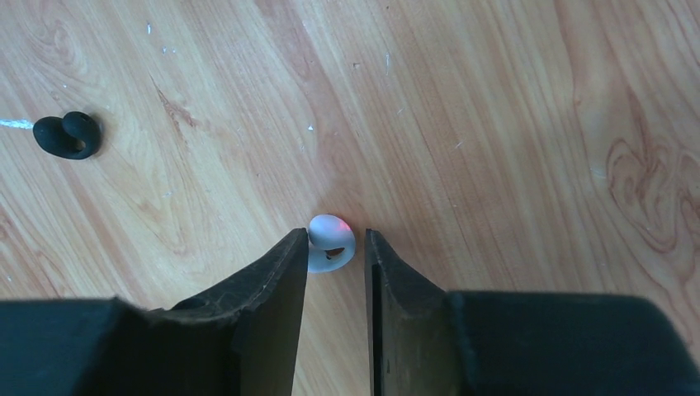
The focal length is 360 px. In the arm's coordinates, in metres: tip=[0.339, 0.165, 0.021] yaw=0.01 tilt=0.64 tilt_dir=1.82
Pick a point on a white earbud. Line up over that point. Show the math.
White earbud: pixel (331, 237)
Where the gripper would land: (333, 236)
Offset right in the image ≈ -0.001 m
Offset up in the image ≈ -0.001 m
Image right, in the arm's axes = (cos(yaw), sin(yaw)) = (cos(0.01), sin(0.01)) = (1.000, 0.010)
Image up, in the arm's axes = (-sin(yaw), cos(yaw)) = (-0.010, 1.000)
Move = offset right × image right + offset up × image up = -0.001 × (1.000, 0.010) + (-0.001) × (-0.010, 1.000) = (-0.001, -0.001) m
New position = tip + move = (0.339, 0.165) + (-0.001, -0.001) = (0.338, 0.164) m
Distance to move = √((-0.001)² + (-0.001)²) = 0.001 m
Lined up to begin with (within 0.02 m)? 0.001 < 0.02, so yes
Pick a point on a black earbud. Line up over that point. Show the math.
Black earbud: pixel (68, 136)
Where the gripper would land: (333, 236)
Offset right in the image ≈ -0.130 m
Offset up in the image ≈ 0.041 m
Image right, in the arm's axes = (cos(yaw), sin(yaw)) = (cos(0.01), sin(0.01)) = (1.000, 0.010)
Image up, in the arm's axes = (-sin(yaw), cos(yaw)) = (-0.010, 1.000)
Move = offset right × image right + offset up × image up = -0.130 × (1.000, 0.010) + 0.041 × (-0.010, 1.000) = (-0.130, 0.040) m
New position = tip + move = (0.339, 0.165) + (-0.130, 0.040) = (0.209, 0.205) m
Distance to move = √((-0.130)² + 0.040²) = 0.136 m
Lined up to begin with (within 0.02 m)? 0.136 ≥ 0.02, so no
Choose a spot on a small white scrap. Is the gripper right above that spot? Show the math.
Small white scrap: pixel (22, 124)
Where the gripper would land: (333, 236)
Offset right in the image ≈ -0.166 m
Offset up in the image ≈ 0.047 m
Image right, in the arm's axes = (cos(yaw), sin(yaw)) = (cos(0.01), sin(0.01)) = (1.000, 0.010)
Image up, in the arm's axes = (-sin(yaw), cos(yaw)) = (-0.010, 1.000)
Move = offset right × image right + offset up × image up = -0.166 × (1.000, 0.010) + 0.047 × (-0.010, 1.000) = (-0.166, 0.045) m
New position = tip + move = (0.339, 0.165) + (-0.166, 0.045) = (0.173, 0.210) m
Distance to move = √((-0.166)² + 0.045²) = 0.172 m
Lined up (within 0.02 m)? 0.172 ≥ 0.02, so no
